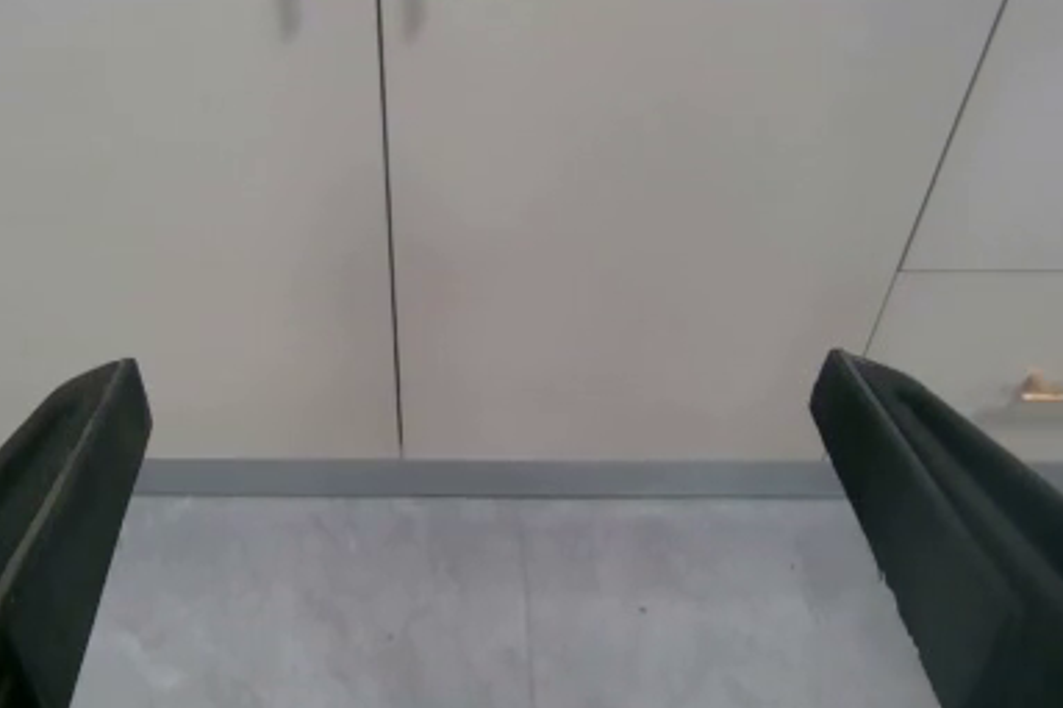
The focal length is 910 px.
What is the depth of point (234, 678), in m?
0.878
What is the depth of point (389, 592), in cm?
94.4
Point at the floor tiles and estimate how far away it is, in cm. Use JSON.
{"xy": [478, 639], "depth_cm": 89.9}
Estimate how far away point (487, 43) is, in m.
0.613
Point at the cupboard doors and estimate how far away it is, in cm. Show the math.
Location: (648, 165)
Edge pixels: (392, 187), (925, 187)
Size in pixels = 925 - 392 = 533 px
Physical size ≈ 40.5 cm
Distance = focal length · physical size / size in pixels = 910 · 40.5 / 533 = 69.1 cm
